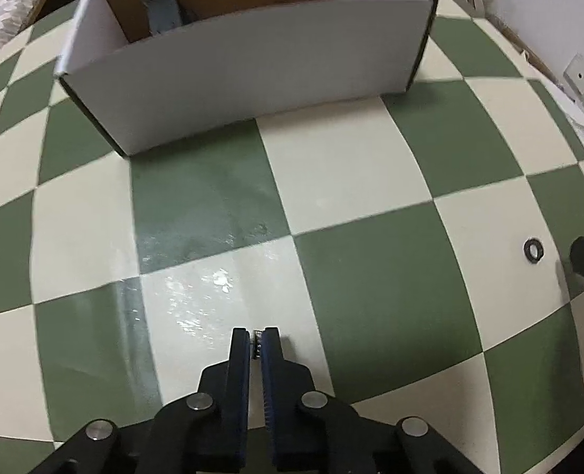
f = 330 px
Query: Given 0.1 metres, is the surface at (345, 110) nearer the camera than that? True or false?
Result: false
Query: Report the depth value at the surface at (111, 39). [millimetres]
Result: about 160 millimetres
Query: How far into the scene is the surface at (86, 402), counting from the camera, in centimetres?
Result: about 12.3 centimetres
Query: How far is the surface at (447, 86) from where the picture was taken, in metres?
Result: about 0.186 metres
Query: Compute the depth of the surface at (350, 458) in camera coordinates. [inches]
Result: about 2.2 inches
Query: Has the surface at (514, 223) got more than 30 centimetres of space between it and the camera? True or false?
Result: false
